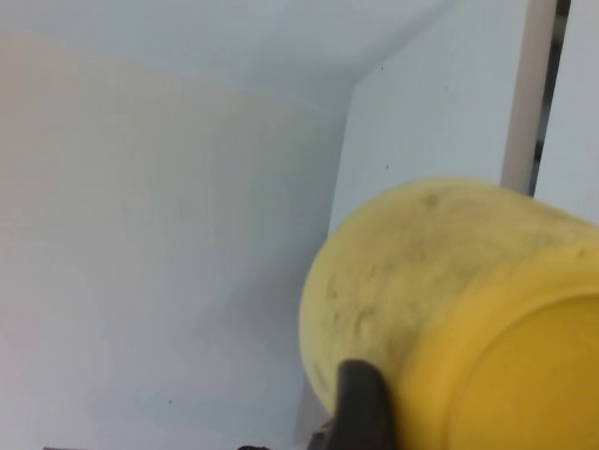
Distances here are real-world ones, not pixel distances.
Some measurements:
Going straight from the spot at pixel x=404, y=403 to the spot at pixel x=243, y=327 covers 136.1 centimetres.
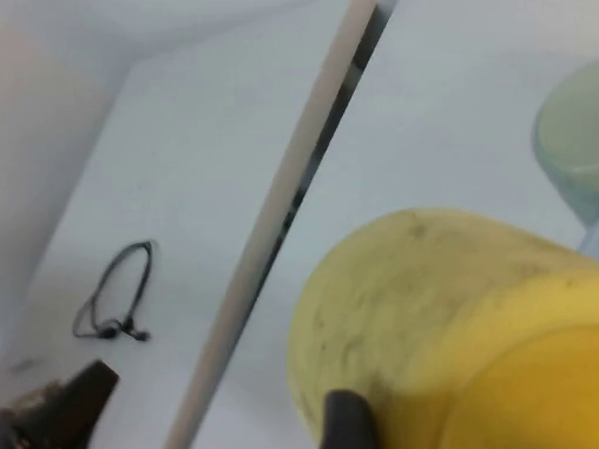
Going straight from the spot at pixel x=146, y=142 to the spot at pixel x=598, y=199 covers 85.0 centimetres.
